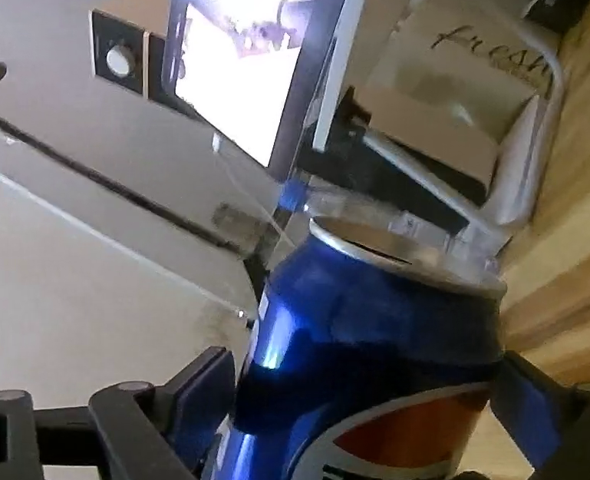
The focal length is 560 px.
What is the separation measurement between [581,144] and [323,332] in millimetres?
421

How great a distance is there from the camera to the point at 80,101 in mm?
825

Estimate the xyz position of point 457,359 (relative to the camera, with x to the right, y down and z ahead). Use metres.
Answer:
(0.032, 0.024, 0.107)

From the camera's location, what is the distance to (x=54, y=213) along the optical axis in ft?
2.510

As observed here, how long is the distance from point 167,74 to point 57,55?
432 mm

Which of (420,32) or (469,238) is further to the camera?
(420,32)

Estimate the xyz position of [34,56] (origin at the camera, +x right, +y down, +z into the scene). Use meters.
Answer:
(-0.445, -0.300, 0.852)

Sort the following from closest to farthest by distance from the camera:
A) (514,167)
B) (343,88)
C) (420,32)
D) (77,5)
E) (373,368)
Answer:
(373,368) < (343,88) < (514,167) < (420,32) < (77,5)

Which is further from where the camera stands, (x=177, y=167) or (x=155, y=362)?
(x=177, y=167)

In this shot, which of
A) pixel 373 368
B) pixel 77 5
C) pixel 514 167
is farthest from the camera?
pixel 77 5

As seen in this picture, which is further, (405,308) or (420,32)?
(420,32)

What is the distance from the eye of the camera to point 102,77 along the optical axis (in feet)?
2.295

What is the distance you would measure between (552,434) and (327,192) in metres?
0.481

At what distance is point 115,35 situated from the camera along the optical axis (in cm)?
63.9

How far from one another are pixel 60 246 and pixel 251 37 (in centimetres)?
45.9

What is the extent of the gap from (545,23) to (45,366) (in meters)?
0.791

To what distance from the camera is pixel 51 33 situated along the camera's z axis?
2.853ft

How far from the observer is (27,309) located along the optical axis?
71.8cm

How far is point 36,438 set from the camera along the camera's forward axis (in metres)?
0.078

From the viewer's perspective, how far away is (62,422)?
8.6 centimetres

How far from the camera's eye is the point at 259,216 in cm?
78.0

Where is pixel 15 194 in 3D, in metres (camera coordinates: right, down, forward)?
(-0.416, -0.064, 0.771)

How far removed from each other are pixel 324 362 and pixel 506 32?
67.1 cm
